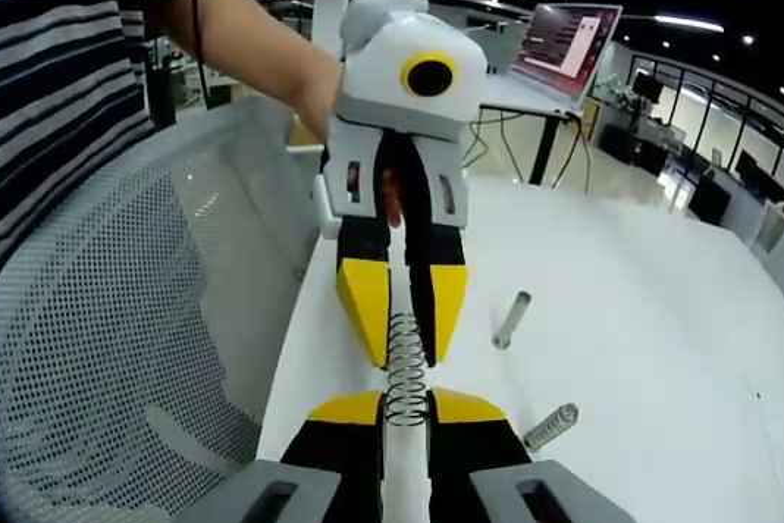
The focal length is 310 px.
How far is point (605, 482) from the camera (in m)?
0.146
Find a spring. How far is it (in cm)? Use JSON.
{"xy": [407, 404], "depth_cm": 12.1}
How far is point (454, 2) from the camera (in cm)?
414.7
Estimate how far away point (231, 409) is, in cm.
19.2
